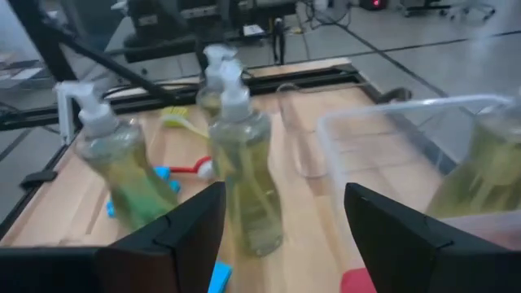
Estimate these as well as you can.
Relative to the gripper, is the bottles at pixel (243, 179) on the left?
Yes
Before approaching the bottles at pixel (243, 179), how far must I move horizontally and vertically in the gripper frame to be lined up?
Left 2.7 centimetres, down 7.0 centimetres
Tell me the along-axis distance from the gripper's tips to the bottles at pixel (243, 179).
About 14.5 centimetres
